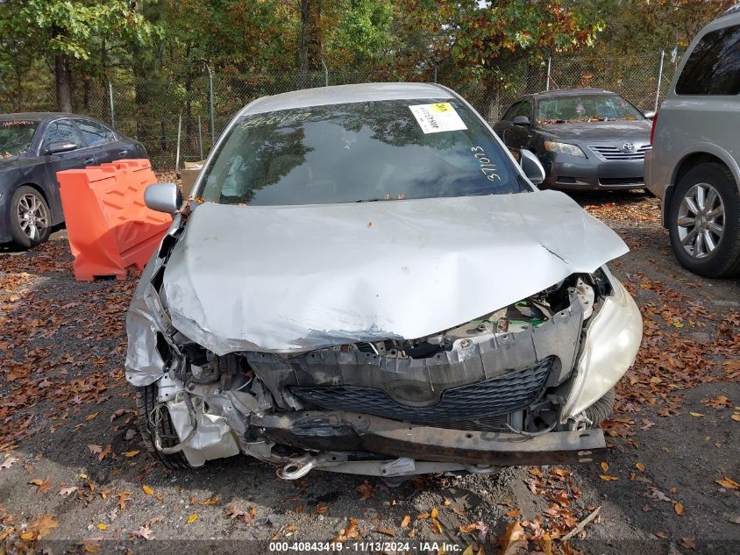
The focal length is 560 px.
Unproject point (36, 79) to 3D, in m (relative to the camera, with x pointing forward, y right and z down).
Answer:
(22.99, -13.63, -8.10)

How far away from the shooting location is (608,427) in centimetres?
314

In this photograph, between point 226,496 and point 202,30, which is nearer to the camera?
point 226,496

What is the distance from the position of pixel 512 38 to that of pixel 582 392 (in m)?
12.9

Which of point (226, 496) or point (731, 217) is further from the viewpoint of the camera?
point (731, 217)

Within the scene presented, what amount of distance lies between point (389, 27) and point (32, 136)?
824 inches

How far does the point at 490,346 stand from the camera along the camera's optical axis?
2121 millimetres

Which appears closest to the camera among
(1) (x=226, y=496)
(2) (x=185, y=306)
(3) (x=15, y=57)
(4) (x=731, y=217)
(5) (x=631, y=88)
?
(2) (x=185, y=306)

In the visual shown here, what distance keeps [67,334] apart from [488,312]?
3.91 meters

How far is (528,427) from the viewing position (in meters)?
2.33

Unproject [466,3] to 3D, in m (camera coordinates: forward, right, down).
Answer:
(13.73, 2.34, -6.69)

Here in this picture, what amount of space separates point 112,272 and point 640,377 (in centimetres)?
501

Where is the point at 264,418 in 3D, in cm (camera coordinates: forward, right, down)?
(224, -42, 56)

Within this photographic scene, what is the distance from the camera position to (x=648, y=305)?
15.4 ft

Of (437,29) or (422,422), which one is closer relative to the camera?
(422,422)

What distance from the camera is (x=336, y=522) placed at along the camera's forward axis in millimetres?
2541

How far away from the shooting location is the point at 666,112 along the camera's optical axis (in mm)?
5393

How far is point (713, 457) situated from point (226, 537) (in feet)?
7.95

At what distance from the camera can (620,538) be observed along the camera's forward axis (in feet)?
7.79

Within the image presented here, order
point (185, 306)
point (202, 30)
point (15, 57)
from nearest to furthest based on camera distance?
point (185, 306) < point (15, 57) < point (202, 30)

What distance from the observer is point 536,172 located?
3729mm

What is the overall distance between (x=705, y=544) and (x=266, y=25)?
2087 cm

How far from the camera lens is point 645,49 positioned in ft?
71.4
